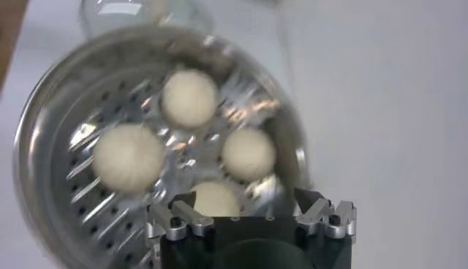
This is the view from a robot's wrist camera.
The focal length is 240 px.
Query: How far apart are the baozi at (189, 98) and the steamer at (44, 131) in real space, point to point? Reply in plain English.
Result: It's about 6.0 inches.
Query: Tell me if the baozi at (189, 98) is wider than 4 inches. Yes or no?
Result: no
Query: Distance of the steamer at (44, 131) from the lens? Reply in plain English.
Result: That's 9.0 inches.
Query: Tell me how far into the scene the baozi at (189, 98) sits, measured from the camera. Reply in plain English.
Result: 11.9 inches from the camera.
